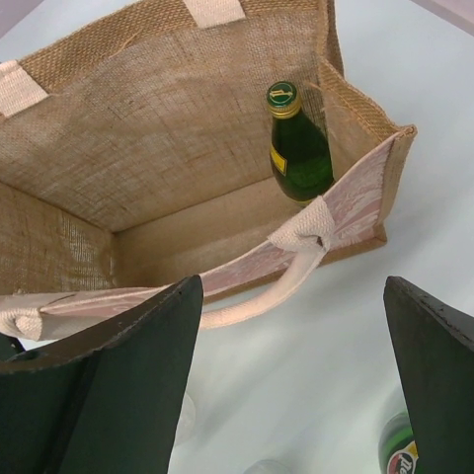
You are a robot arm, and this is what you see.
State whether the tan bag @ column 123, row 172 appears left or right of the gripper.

Should be left.

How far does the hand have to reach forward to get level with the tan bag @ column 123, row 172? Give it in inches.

Close to 9.5 in.

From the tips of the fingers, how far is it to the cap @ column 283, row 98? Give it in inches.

Something like 8.2 in.

